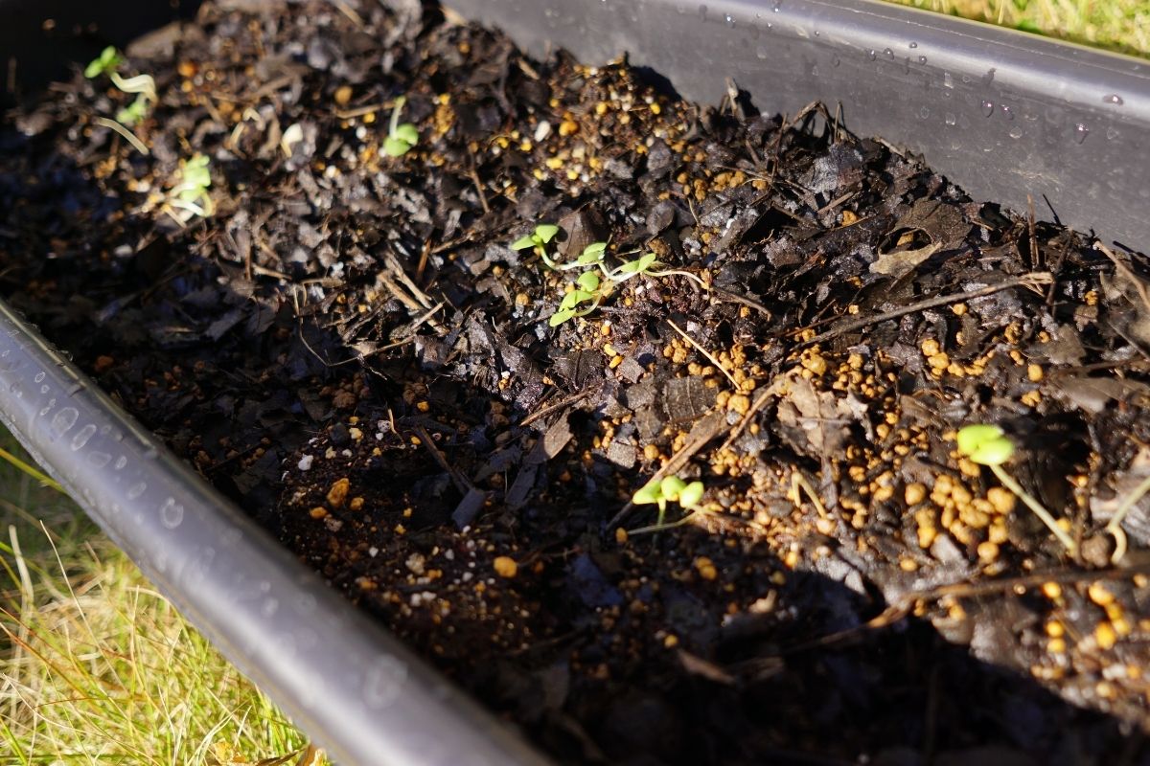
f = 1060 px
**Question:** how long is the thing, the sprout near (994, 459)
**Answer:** The actual length of the sprout near (994, 459) is close to 38 millimeters.

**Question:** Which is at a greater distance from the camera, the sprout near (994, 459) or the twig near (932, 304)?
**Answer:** Depth comparison of the sprout near (994, 459) and the twig near (932, 304): the farther is the twig.

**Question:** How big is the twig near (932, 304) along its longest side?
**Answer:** The object referred to as the twig near (932, 304) is roughly 69 millimeters long.

